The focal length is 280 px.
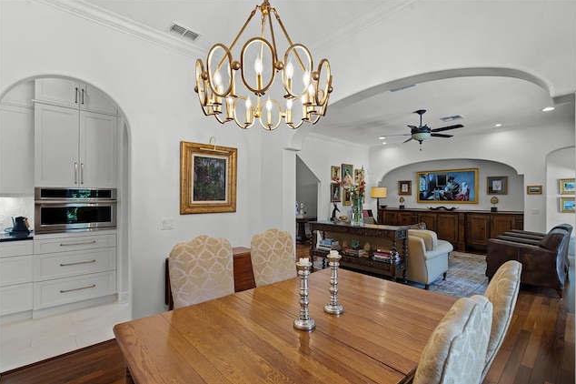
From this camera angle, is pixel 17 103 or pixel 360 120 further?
pixel 360 120

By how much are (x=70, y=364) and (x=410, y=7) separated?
13.3ft

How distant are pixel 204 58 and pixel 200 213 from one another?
178cm

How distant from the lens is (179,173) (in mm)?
2976

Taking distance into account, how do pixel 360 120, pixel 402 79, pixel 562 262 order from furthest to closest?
1. pixel 360 120
2. pixel 562 262
3. pixel 402 79

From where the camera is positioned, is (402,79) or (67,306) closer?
(402,79)

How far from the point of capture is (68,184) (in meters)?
3.26

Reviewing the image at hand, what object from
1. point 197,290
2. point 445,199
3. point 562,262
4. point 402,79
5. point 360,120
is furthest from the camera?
point 445,199

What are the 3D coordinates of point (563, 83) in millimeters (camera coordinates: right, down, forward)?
(1677, -660, 1712)

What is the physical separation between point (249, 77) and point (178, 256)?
8.37 feet

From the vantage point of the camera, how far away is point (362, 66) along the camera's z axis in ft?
8.78

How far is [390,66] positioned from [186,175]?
226 cm

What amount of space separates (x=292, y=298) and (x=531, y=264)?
166 inches

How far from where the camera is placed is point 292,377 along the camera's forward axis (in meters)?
1.03

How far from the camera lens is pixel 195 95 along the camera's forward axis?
3.16 m

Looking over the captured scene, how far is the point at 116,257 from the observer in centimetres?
357

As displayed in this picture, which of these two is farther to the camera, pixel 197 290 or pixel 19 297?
pixel 19 297

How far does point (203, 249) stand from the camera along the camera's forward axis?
2.04m

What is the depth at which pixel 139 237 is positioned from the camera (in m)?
2.71

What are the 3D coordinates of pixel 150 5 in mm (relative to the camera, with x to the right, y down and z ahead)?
(-1216, -1649, 2473)

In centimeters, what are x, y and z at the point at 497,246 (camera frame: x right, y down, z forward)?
(330, 85, 445)

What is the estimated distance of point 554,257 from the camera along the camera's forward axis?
392 centimetres

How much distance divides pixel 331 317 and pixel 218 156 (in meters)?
2.34
